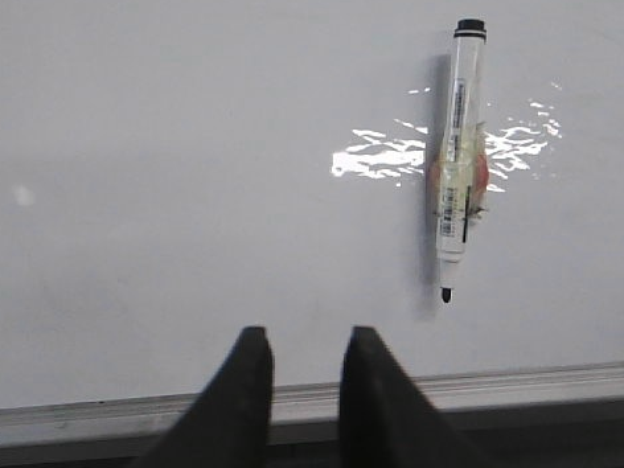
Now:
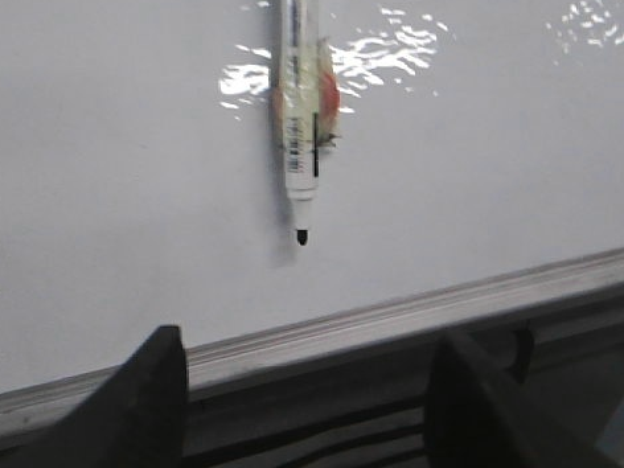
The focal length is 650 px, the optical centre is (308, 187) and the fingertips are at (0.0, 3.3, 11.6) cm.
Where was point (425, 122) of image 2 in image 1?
[563, 206]
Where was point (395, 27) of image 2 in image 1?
[543, 119]
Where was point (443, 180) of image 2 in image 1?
[577, 262]
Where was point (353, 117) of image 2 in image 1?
[498, 194]
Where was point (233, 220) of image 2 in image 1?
[384, 272]
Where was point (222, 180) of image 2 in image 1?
[379, 236]
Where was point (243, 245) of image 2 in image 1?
[390, 296]
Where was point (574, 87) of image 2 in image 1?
out of view
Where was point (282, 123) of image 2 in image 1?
[439, 192]
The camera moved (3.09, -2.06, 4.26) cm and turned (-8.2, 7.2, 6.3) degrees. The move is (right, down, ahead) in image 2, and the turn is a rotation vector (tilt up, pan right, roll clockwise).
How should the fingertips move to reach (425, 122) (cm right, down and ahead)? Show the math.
In image 1: (563, 206)
Lens distortion: small
With the camera's turn undone = (563, 206) rotated by (8.2, -7.2, -6.3) degrees = (470, 91)
Parallax in x = 470 − 425 = 45 px
Pixels from centre = 470 − 308 = 162 px
Depth = (focal length × move right − pixels from centre × move ahead) / parallax = (650 × 3.09 − 162 × 4.26) / 45 = (2008.5 − 690.12) / 45 = 1318.38 / 45 = 29.3 cm
Right of the camera = (x − centre x) × depth / focal length = (425 − 308) × 29.3 / 650 = 5.3 cm
Down from the camera = (y − centre y) × depth / focal length = (122 − 187) × 29.3 / 650 = -2.9 cm
From the fingertips = (right, down, depth) − fingertips = (5.3, -2.9, 29.3) − (0.0, 3.3, 11.6) = (5.3, -6.2, 17.7) cm
If I closed now, would that point be between the fingertips? no
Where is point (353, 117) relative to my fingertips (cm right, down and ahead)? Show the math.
In image 1: (498, 194)
Lens distortion: small
With the camera's turn undone = (498, 194) rotated by (8.2, -7.2, -6.3) degrees = (408, 85)
Parallax in x = 408 − 353 = 55 px
Pixels from centre = 408 − 308 = 100 px
Depth = (focal length × move right − pixels from centre × move ahead) / parallax = (650 × 3.09 − 100 × 4.26) / 55 = (2008.5 − 426) / 55 = 1582.5 / 55 = 28.8 cm
Right of the camera = (x − centre x) × depth / focal length = (353 − 308) × 28.8 / 650 = 2.0 cm
Down from the camera = (y − centre y) × depth / focal length = (117 − 187) × 28.8 / 650 = -3.1 cm
From the fingertips = (right, down, depth) − fingertips = (2.0, -3.1, 28.8) − (0.0, 3.3, 11.6) = (2.0, -6.4, 17.2) cm
If I closed now, would that point be between the fingertips? no
